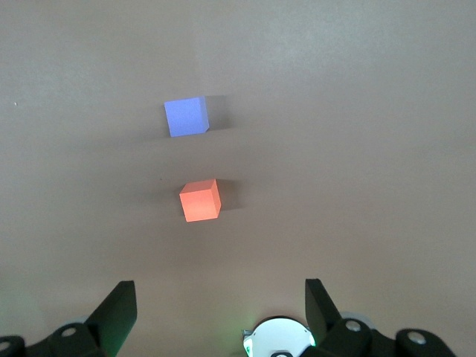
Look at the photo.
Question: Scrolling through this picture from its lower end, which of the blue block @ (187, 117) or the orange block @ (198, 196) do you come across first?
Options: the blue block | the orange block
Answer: the orange block

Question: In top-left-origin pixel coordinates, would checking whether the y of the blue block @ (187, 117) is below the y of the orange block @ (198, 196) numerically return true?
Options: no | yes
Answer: yes

